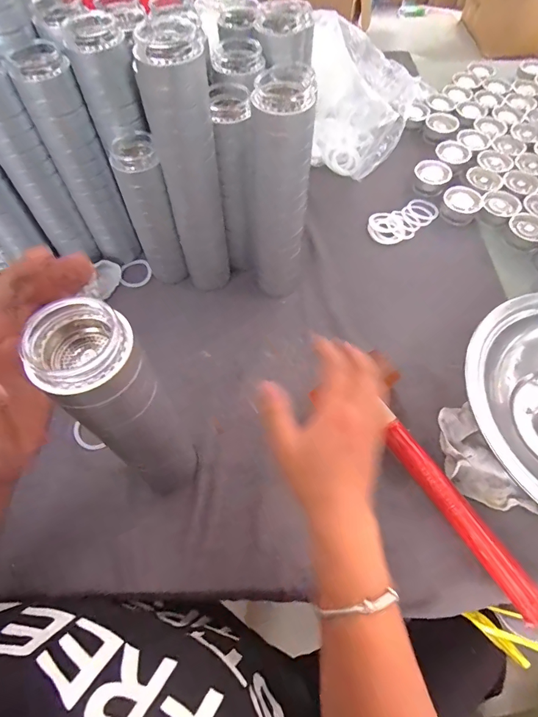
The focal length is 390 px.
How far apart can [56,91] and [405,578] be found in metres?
0.625

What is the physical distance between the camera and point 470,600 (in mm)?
424

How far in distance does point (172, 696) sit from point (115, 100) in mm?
554

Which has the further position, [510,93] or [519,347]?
[510,93]

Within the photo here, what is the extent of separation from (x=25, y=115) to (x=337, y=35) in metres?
0.513

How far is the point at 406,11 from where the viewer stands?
6.616 ft

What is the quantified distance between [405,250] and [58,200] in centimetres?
53.7

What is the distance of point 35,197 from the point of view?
49.7 cm

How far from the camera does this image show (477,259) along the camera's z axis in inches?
24.83

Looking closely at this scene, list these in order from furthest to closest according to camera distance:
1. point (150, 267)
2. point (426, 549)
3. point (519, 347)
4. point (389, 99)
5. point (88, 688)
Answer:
point (389, 99)
point (150, 267)
point (519, 347)
point (426, 549)
point (88, 688)

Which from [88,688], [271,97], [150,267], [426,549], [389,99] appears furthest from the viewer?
[389,99]

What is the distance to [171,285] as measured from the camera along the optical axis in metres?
0.603

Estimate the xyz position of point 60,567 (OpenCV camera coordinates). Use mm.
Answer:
(-221, 222, 409)

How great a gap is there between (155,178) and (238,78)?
146 millimetres

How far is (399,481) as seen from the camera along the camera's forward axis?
1.464ft

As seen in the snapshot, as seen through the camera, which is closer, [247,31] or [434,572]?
[434,572]

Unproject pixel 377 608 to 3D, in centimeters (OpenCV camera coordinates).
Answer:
(8.3, 19.1, 29.6)

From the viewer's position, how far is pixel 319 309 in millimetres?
611

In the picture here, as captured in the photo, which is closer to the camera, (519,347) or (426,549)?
(426,549)

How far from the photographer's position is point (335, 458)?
311 mm

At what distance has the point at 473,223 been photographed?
2.158ft

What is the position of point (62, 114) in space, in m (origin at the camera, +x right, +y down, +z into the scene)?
(-0.225, -0.265, 0.421)

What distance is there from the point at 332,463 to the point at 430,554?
21.1 centimetres
